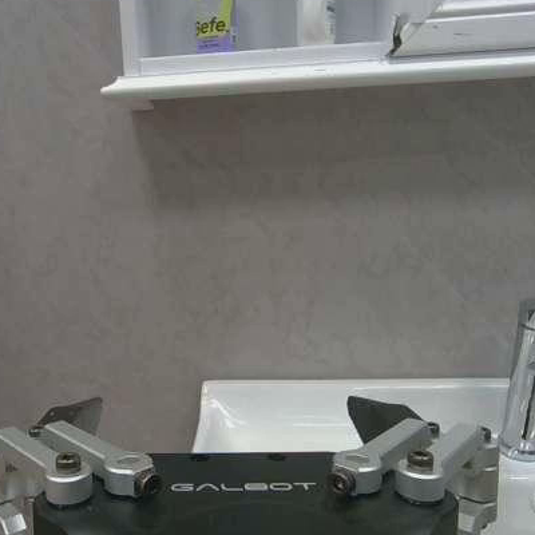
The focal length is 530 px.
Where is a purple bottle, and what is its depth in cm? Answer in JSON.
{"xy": [221, 32], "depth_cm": 55.0}
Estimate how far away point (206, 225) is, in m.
0.688
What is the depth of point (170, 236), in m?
0.697
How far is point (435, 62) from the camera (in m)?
0.512
